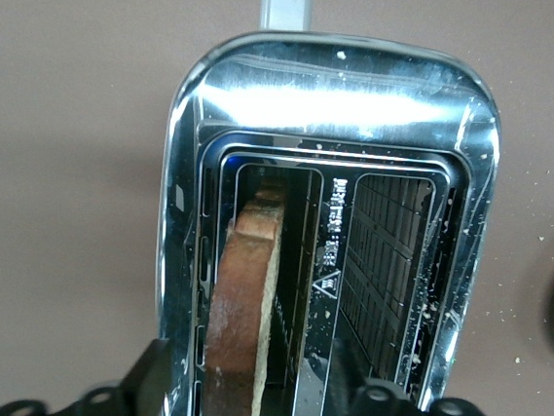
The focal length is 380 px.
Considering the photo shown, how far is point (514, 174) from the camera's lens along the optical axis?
370 millimetres

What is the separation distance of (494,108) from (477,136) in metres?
0.014

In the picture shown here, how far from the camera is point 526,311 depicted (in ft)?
1.347

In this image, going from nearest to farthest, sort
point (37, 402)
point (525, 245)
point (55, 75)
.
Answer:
point (37, 402) < point (55, 75) < point (525, 245)

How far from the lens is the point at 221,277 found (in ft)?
0.444

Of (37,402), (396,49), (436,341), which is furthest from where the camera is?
(436,341)

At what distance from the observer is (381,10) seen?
31.9 centimetres

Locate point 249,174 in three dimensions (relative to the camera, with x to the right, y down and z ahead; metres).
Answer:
(-0.012, -0.015, 0.169)

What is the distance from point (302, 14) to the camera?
19.6 centimetres

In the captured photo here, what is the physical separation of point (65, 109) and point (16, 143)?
52 millimetres

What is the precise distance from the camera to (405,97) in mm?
155

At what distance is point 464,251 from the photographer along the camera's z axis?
0.177m

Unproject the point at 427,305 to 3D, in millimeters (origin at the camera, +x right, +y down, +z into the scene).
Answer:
(73, 47, 183)

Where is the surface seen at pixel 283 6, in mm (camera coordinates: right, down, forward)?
(3, -102, 191)

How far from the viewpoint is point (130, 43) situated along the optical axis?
305 millimetres

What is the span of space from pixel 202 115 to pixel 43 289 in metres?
0.296

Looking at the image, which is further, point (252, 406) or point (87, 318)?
point (87, 318)

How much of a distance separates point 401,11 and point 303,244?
0.252 metres

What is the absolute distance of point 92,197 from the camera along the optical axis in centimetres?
33.2

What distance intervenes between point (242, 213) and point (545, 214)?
14.27 inches

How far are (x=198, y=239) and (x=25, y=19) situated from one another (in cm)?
26.4

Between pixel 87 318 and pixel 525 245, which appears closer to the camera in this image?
pixel 87 318
